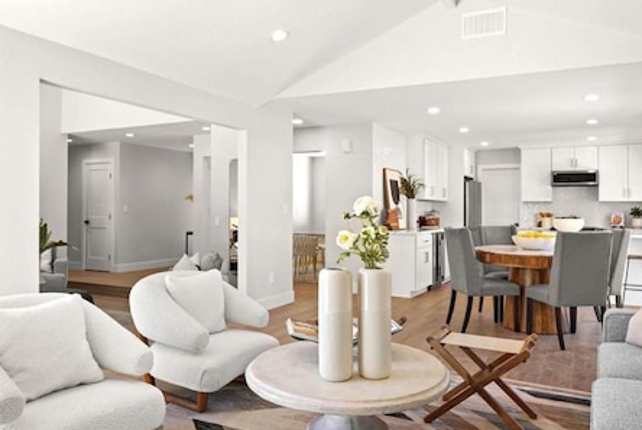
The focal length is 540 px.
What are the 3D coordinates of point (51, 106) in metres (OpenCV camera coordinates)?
(-3.61, -1.45, 7.33)

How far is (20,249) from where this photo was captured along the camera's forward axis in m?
3.61

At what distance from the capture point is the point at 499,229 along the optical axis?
6.59 meters

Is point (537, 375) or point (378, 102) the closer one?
point (537, 375)

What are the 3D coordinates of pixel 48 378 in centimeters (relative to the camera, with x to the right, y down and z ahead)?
(-116, 70, 233)

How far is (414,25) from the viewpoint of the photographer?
16.3 ft

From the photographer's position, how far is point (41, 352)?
92.2 inches

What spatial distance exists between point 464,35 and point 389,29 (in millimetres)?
738

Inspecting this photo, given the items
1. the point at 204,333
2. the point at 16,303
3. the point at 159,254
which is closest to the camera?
the point at 16,303

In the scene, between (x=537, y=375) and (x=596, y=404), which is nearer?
(x=596, y=404)

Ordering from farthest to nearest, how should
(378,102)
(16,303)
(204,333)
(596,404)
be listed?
1. (378,102)
2. (204,333)
3. (16,303)
4. (596,404)

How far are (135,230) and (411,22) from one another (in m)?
6.55

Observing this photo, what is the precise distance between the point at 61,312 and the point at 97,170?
765 centimetres

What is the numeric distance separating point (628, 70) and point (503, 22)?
41.8 inches

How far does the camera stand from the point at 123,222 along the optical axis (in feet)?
31.0

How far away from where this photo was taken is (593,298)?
451 cm

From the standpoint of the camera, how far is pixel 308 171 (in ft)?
34.3

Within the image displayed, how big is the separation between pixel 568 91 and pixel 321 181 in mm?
5667

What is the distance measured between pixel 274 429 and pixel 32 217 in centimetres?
218

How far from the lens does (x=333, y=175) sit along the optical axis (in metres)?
7.47

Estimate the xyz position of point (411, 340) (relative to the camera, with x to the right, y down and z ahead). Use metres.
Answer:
(0.79, 1.10, 4.76)

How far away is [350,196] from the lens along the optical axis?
7374mm
